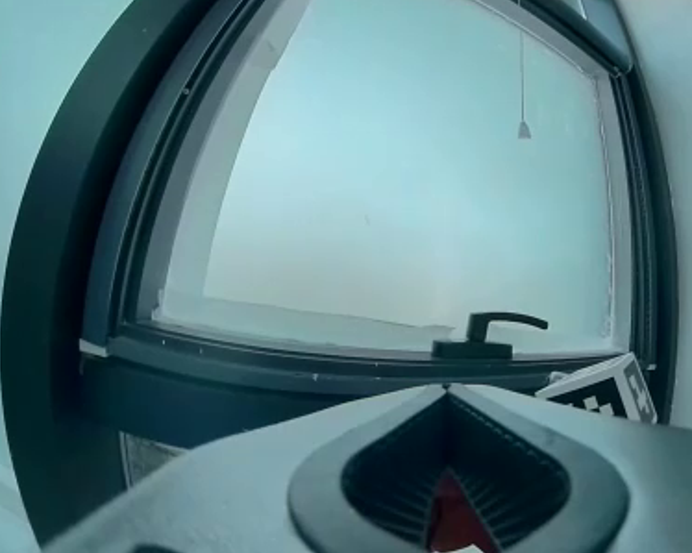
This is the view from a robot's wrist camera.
what's the real distance the spot at x=457, y=2 to the spot at x=674, y=346
=> About 868 millimeters.
Where along the depth axis is the spot at x=457, y=2, counting from the camera?
=> Its depth is about 398 millimeters.
Please estimate how far the spot at x=267, y=47 lies from the spot at x=363, y=159.
=> ~230 millimeters
Tell me how much more distant the spot at x=437, y=122 is than the spot at x=276, y=415.
=> The spot at x=437, y=122 sits 111 millimeters further back.
depth check: the spot at x=363, y=159 vs the spot at x=589, y=89, which is farther
=> The spot at x=589, y=89 is further away.
From where this photo was taken, how far away is the spot at x=267, y=47?
=> About 347 millimeters.
